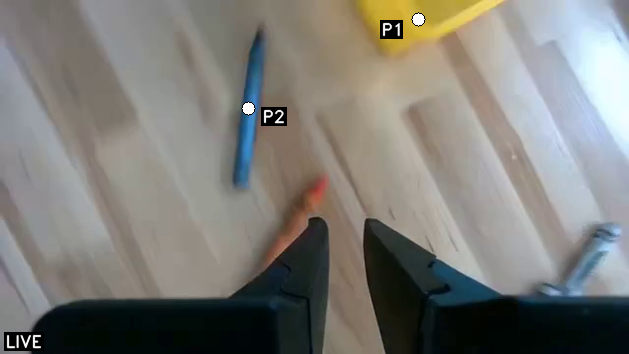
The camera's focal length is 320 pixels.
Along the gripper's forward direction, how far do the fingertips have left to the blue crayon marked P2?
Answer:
8.5 cm
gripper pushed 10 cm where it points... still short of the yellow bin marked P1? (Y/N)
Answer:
N
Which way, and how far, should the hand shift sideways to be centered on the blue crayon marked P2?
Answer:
left by 5.1 cm
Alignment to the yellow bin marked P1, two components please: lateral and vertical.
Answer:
right by 3.1 cm; up by 7.1 cm
